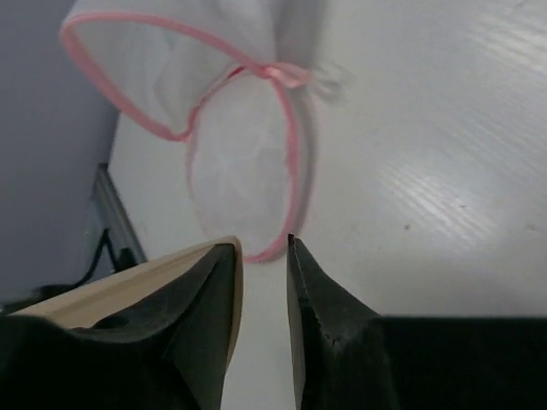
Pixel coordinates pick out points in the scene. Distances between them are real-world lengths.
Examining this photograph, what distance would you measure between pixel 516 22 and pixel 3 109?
2.098 feet

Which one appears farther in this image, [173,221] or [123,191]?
[123,191]

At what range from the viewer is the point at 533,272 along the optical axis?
0.586 feet

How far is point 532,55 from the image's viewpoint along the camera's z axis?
0.18 m

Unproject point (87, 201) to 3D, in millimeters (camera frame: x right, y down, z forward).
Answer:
(-334, -6, 741)

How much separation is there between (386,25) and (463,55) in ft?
0.18

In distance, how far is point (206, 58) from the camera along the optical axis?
12.76 inches

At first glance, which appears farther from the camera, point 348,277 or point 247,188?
point 247,188

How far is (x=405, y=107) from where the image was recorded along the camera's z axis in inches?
9.00

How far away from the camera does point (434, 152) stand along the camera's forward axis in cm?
21.6

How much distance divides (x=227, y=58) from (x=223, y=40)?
0.184 ft

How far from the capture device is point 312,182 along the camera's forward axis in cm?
28.9

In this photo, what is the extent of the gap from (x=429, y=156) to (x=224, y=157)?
0.573 feet

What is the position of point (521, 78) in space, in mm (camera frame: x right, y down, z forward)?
(111, -57, 181)

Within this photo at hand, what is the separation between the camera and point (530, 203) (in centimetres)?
17.9

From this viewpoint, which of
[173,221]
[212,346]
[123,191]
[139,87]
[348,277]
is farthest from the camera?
[123,191]

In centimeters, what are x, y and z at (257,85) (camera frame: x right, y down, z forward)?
(-1.2, -9.2, 31.5)

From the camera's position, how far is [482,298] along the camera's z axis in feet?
0.64

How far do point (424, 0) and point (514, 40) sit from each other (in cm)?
5.8

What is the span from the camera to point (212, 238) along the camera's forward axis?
1.264ft

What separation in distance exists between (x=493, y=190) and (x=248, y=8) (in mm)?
187

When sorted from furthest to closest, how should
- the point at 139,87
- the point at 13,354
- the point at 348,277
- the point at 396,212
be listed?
the point at 139,87 > the point at 348,277 > the point at 396,212 > the point at 13,354

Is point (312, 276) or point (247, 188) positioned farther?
point (247, 188)
